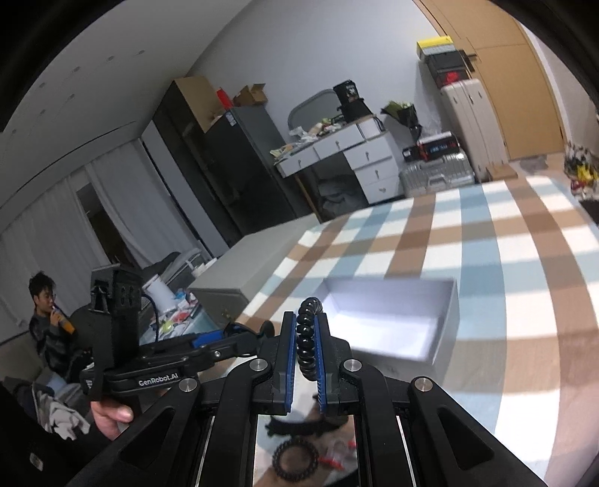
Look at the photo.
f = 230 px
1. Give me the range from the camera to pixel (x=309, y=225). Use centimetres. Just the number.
70.1
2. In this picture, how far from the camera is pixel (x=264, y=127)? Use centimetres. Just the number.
197.5
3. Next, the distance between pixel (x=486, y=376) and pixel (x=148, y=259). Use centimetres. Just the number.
351.6
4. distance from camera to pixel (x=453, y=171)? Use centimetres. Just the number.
107.8
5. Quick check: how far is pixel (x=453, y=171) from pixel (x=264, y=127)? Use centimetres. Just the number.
174.1
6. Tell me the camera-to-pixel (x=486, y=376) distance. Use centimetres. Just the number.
14.3
